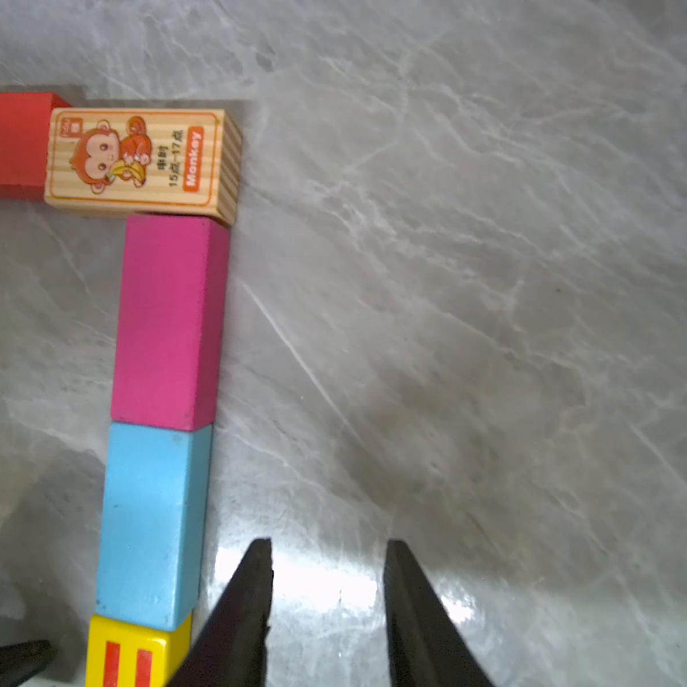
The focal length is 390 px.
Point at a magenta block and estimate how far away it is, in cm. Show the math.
Location: (169, 322)
Opposite edges: (119, 317), (222, 326)
Span in pixels = √((222 − 119)² + (326 − 317)²) = 103 px
True span ≈ 3.2 cm
Depth = focal length × true span ÷ span in pixels = 390 × 3.2 ÷ 103 = 12.1 cm
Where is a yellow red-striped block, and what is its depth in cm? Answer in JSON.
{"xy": [134, 658], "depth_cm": 12.1}
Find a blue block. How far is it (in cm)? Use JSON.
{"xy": [154, 524], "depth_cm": 12.0}
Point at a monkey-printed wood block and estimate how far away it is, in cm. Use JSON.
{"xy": [139, 161], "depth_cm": 12.1}
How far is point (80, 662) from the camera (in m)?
0.139
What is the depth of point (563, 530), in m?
0.114
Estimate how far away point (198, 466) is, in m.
0.124
